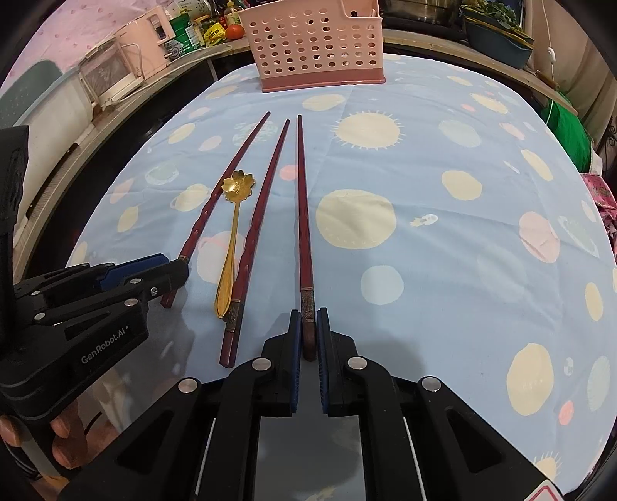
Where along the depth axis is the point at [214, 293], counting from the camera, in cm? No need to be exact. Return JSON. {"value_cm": 15}
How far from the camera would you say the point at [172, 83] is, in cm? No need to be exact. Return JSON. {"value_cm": 45}
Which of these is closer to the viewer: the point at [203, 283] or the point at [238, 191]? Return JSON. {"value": "point at [203, 283]"}
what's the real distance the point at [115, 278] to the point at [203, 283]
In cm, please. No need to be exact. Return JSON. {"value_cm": 6}
